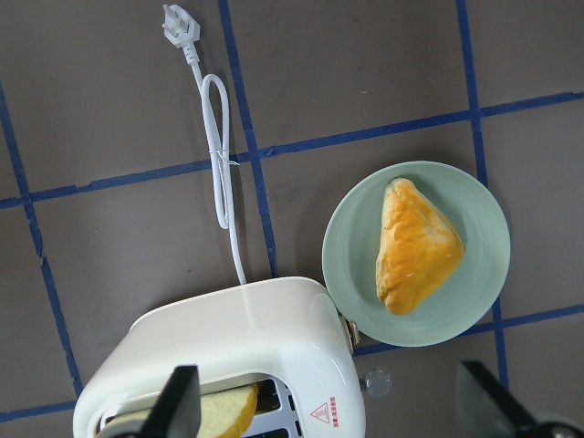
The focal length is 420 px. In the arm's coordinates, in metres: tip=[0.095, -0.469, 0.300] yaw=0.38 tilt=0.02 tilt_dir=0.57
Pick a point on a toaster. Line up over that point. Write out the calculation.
Toaster: at (237, 357)
Going straight down, the gripper lands at: (301, 247)
Gap right in the image: about -0.053 m
Gap up in the image: about -0.057 m
Image right, in the arm's axes = (cos(yaw), sin(yaw)) = (cos(0.38), sin(0.38)) = (0.929, 0.371)
Image up, in the arm's axes = (-sin(yaw), cos(yaw)) = (-0.371, 0.929)
Move = gap right * image right + gap up * image up = -0.053 * (0.929, 0.371) + (-0.057) * (-0.371, 0.929) = (-0.028, -0.073) m
Target = tip + move = (0.095, -0.469) + (-0.028, -0.073) = (0.067, -0.542) m
Distance to move = sqrt((-0.028)^2 + (-0.073)^2) = 0.078 m
Lined up before moving (within 0.02 m)? 0.078 >= 0.02, so no
